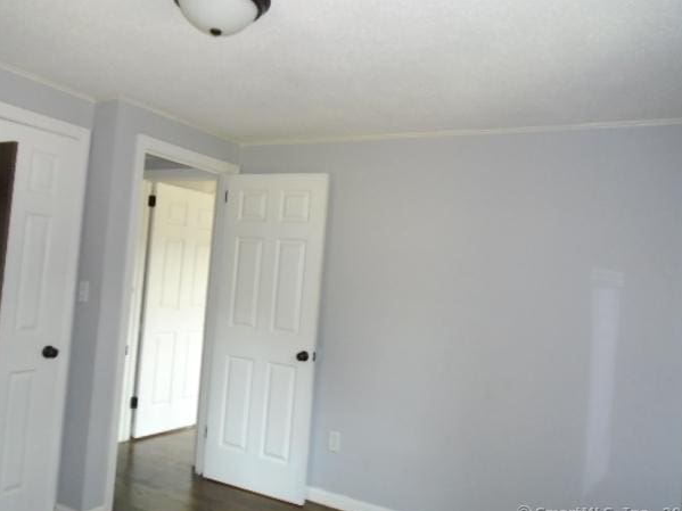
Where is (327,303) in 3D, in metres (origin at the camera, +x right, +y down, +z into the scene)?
(-0.09, 0.31, 3.39)

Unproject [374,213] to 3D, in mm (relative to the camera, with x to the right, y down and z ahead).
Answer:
(209, -266, 3277)

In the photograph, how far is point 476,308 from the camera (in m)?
2.94

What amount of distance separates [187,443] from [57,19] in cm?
331

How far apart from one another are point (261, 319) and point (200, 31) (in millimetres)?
2017

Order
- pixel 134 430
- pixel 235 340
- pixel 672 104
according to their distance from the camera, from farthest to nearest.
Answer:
pixel 134 430, pixel 235 340, pixel 672 104

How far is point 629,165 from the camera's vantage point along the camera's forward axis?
264 cm

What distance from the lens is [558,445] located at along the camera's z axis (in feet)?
8.86

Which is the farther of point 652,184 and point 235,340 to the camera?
point 235,340

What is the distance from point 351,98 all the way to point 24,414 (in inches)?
92.2

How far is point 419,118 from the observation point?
288 cm

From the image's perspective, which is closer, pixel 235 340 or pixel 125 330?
pixel 125 330

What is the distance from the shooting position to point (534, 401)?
9.08 feet

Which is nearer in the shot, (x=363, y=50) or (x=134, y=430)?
(x=363, y=50)

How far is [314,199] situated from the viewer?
3.32 metres

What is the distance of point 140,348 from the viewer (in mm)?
4238

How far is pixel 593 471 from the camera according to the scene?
2618 millimetres

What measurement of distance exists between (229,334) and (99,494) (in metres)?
1.18

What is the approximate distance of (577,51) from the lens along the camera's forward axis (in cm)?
193

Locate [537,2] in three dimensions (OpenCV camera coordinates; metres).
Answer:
(0.61, -0.79, 1.62)

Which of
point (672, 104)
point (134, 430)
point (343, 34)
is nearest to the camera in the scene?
point (343, 34)

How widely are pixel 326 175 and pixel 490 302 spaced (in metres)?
1.28

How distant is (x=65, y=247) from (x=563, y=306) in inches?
106
